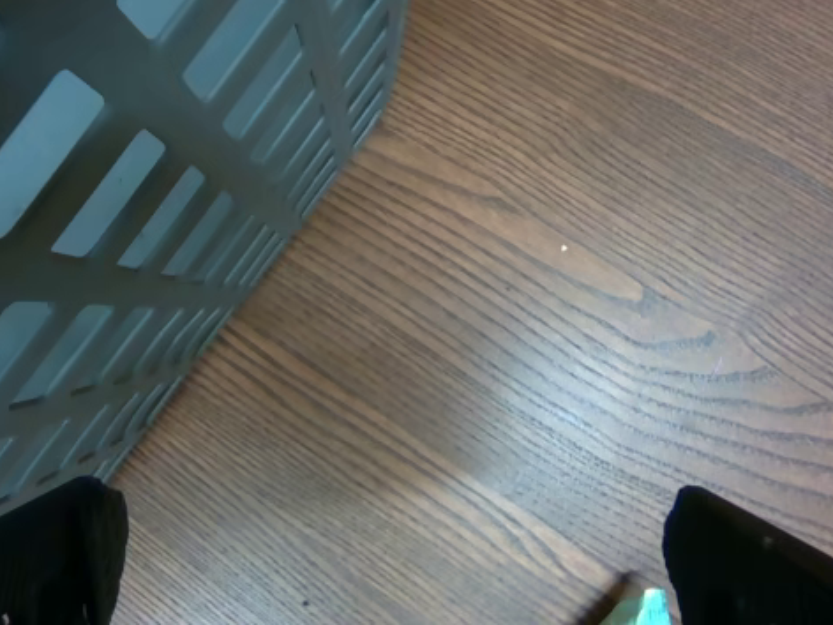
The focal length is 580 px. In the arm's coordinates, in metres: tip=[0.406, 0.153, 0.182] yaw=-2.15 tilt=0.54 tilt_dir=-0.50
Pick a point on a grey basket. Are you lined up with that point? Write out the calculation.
Grey basket: pixel (87, 184)
Going straight down, the gripper lands at: (404, 410)
Gap right in the image ≈ -0.055 m
Gap up in the image ≈ 0.056 m
Image right, in the arm's axes = (cos(yaw), sin(yaw)) = (cos(-2.15), sin(-2.15)) = (-0.547, -0.837)
Image up, in the arm's axes = (-sin(yaw), cos(yaw)) = (0.837, -0.547)
Move = gap right × image right + gap up × image up = -0.055 × (-0.547, -0.837) + 0.056 × (0.837, -0.547) = (0.077, 0.015) m
Target = tip + move = (0.406, 0.153) + (0.077, 0.015) = (0.483, 0.168) m
Length of the move = √(0.077² + 0.015²) = 0.078 m
Lined up (within 0.02 m)? 0.078 ≥ 0.02, so no
